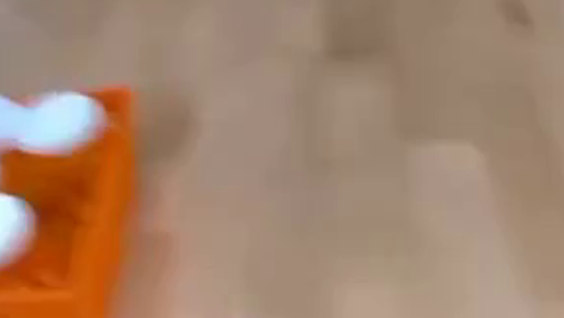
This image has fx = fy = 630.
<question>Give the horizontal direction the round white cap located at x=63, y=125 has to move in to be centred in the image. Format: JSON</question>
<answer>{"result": "right"}</answer>
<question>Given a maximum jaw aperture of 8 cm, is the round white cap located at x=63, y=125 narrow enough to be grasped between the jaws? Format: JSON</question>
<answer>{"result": true}</answer>
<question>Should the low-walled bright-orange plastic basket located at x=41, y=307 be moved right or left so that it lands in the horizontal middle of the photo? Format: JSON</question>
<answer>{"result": "right"}</answer>
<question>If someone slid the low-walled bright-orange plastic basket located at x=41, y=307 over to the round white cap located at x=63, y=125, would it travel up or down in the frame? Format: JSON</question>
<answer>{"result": "up"}</answer>
